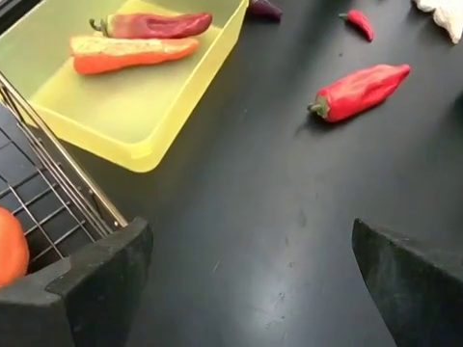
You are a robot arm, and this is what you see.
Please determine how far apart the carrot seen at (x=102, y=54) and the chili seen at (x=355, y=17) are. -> 0.339 meters
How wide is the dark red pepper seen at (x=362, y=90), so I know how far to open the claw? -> 0.041 meters
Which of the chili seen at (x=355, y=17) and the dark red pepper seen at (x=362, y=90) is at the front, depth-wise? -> the dark red pepper
